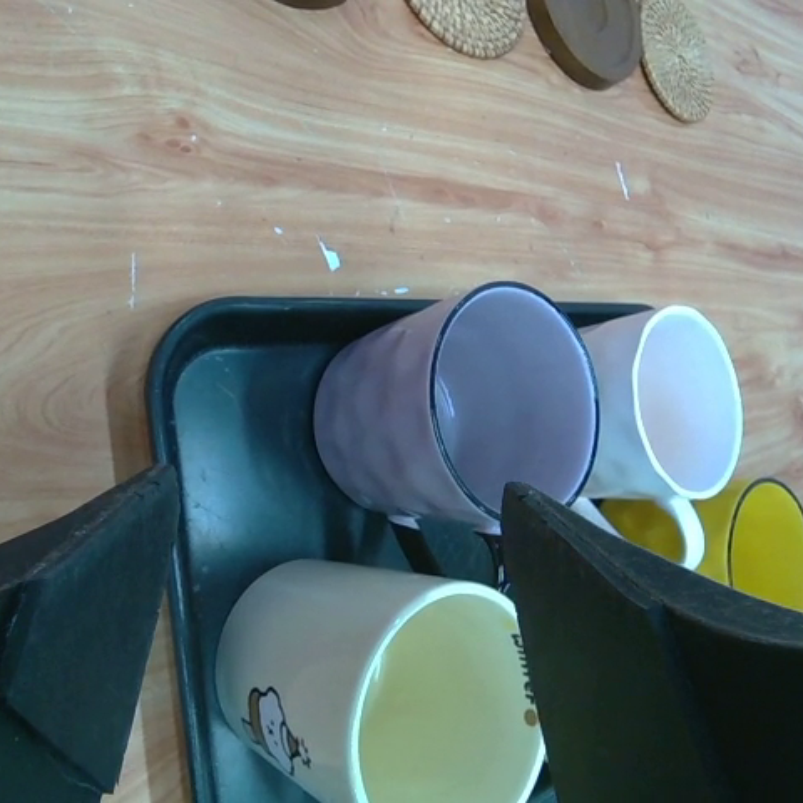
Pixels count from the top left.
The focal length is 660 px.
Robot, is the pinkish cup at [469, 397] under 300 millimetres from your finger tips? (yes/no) yes
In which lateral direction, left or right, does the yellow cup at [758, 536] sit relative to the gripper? right
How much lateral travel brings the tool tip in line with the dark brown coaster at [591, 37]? right 156 millimetres
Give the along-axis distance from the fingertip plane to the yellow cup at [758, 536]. 96 millimetres
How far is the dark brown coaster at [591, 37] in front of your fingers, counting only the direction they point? 376 millimetres
